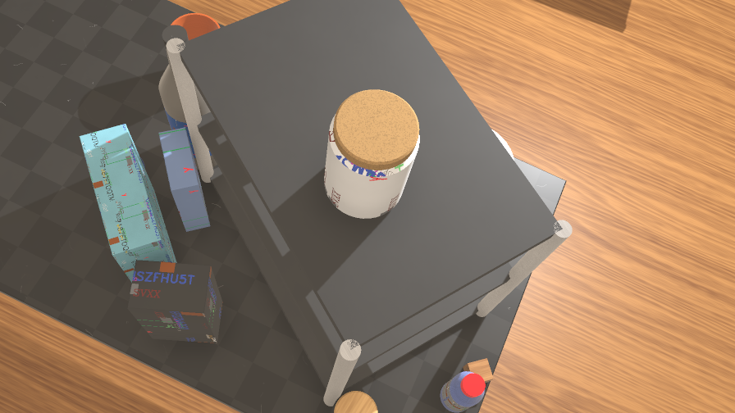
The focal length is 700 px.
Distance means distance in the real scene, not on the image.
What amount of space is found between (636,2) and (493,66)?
56.6 cm

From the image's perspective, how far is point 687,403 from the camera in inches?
69.36

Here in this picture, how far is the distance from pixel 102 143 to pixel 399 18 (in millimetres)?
405

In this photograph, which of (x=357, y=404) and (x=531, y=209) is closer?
(x=531, y=209)

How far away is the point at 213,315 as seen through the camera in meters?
0.950

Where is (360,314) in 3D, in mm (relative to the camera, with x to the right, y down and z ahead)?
(-7, 107, 698)

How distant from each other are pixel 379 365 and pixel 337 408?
0.133 metres

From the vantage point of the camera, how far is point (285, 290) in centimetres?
104.1

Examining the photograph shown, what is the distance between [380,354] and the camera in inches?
33.60

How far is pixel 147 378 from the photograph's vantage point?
165.1 centimetres

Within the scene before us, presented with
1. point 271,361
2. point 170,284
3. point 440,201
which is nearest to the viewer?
point 440,201

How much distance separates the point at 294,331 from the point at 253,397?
0.107m

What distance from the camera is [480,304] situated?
1.046m

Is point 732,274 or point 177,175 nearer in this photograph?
point 177,175

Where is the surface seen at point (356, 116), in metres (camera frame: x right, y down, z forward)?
(-0.010, -0.082, 0.638)

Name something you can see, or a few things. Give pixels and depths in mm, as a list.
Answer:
- box (175, 301): 858 mm
- bottle (463, 392): 927 mm
- block (480, 369): 1011 mm

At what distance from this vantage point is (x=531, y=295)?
1831 millimetres

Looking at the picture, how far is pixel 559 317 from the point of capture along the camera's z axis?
1.815m
